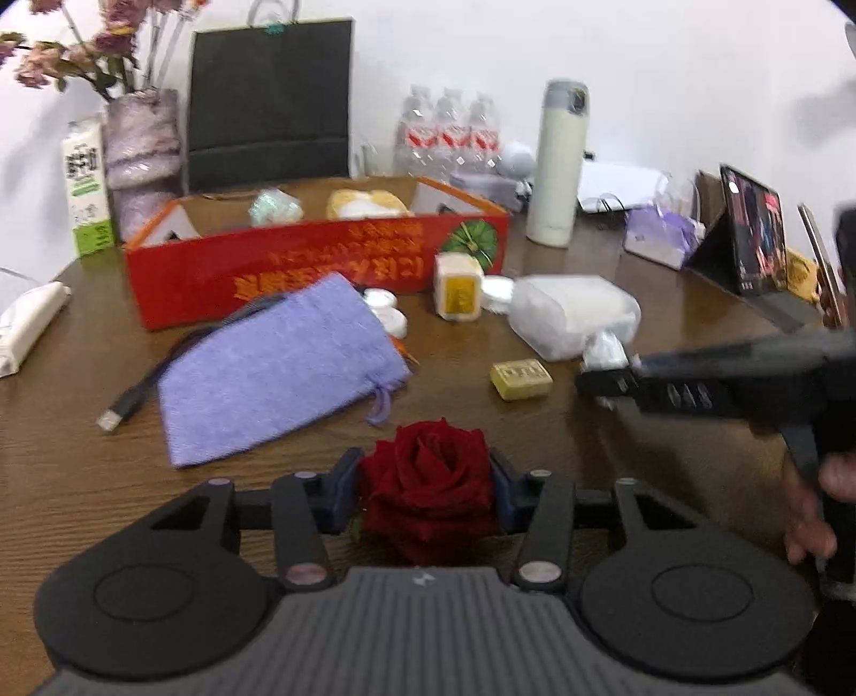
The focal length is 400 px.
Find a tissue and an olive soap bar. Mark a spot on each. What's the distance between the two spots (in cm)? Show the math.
Tissue: at (605, 351), depth ≈ 22.6 cm
Olive soap bar: at (522, 379), depth ≈ 22.5 cm
Gap across the image ≈ 5.6 cm
Depth gap = 22.6 − 22.5 = 0.1 cm
Straight-line distance = √(gap across the image² + depth gap²) = √(5.6² + 0.1²) = 5.6 cm
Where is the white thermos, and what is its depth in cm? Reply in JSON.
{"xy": [559, 166], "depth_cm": 44.6}
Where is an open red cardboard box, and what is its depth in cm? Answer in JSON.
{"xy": [321, 263], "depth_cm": 29.1}
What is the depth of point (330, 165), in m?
0.54
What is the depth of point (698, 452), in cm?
19.0
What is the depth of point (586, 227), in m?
0.64
